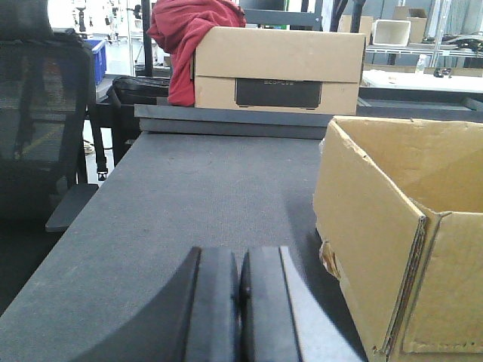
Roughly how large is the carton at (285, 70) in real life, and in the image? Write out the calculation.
True size ≈ 45.7 cm
Endpoints: (195, 66), (360, 74)
Apparent size = sqrt((360 - 195)^2 + (74 - 66)^2) = 165 px
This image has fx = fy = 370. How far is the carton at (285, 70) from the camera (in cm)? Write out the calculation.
Depth = focal length * true size / apparent size = 370 * 45.7 / 165 = 102.5 cm
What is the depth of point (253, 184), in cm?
78.9
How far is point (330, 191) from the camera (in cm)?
52.6
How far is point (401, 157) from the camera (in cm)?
59.3
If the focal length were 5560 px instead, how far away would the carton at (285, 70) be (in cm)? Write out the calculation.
Depth = focal length * true size / apparent size = 5560 * 45.7 / 165 = 1540.0 cm
